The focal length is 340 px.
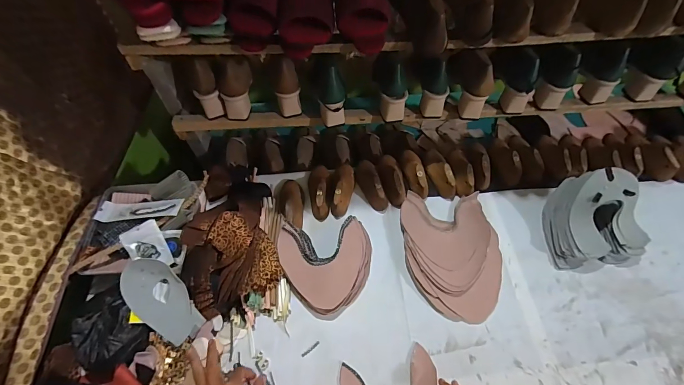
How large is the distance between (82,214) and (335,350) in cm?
58.5

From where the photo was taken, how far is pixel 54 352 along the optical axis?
57.8 centimetres

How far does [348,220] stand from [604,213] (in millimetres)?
516

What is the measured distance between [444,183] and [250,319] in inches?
19.32

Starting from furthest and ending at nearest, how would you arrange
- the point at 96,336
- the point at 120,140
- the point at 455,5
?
the point at 120,140 > the point at 455,5 > the point at 96,336

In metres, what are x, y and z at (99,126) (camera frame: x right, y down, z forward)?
(-0.562, -0.154, 0.777)

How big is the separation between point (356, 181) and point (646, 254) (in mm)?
628

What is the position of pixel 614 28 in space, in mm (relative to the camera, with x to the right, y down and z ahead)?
(487, -294, 601)

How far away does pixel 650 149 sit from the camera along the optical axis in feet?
2.539

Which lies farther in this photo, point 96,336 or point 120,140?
point 120,140

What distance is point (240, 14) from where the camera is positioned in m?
0.546

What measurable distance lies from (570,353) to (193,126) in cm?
88.8

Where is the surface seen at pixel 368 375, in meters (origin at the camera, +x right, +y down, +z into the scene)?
(0.046, 0.317, 0.582)

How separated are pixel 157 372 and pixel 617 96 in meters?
1.133

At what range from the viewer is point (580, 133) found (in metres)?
1.065

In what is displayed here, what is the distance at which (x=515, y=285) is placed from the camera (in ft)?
2.193

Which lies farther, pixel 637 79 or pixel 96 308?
pixel 637 79

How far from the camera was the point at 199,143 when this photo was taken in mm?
934

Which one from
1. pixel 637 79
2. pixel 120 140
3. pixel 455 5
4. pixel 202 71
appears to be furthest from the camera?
pixel 120 140

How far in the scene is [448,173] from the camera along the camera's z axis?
74.0 centimetres

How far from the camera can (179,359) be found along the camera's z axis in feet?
1.933

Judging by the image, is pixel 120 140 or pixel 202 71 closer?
pixel 202 71

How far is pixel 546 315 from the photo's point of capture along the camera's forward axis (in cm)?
63.7
